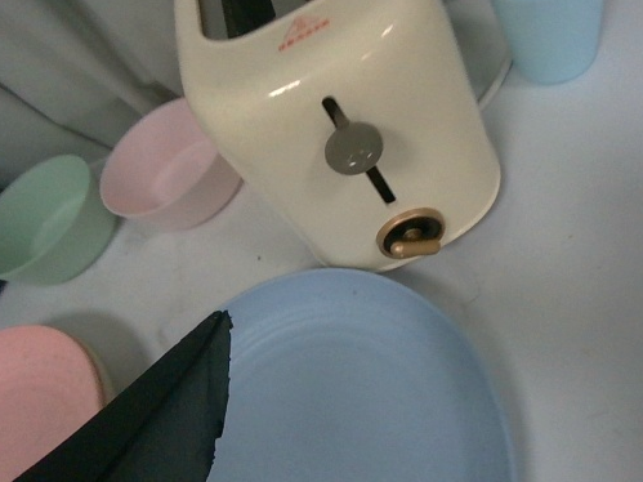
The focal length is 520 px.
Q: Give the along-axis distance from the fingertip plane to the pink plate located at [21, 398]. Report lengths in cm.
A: 16.5 centimeters
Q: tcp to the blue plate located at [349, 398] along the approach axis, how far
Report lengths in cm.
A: 11.3 centimeters
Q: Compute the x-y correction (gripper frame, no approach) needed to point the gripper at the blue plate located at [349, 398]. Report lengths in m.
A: Left: 0.023 meters, then down: 0.166 meters
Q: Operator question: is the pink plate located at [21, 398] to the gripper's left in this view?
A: Yep
